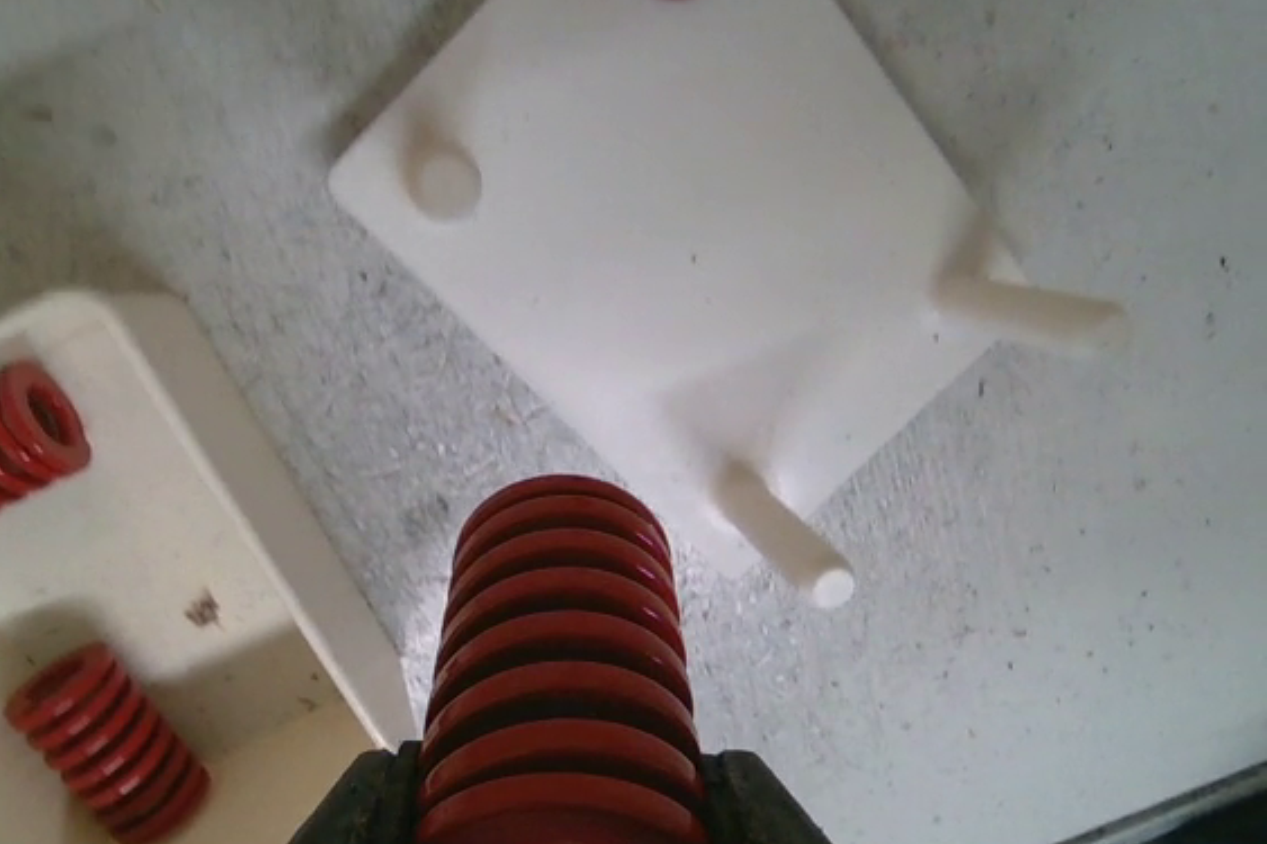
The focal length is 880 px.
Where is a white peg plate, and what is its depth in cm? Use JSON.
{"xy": [705, 212], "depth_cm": 22.6}
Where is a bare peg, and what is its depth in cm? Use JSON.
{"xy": [784, 539], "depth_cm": 21.4}
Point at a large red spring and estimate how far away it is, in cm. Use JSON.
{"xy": [559, 707], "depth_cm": 8.4}
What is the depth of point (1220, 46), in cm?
24.6
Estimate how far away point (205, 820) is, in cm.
24.6
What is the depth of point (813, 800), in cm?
31.5
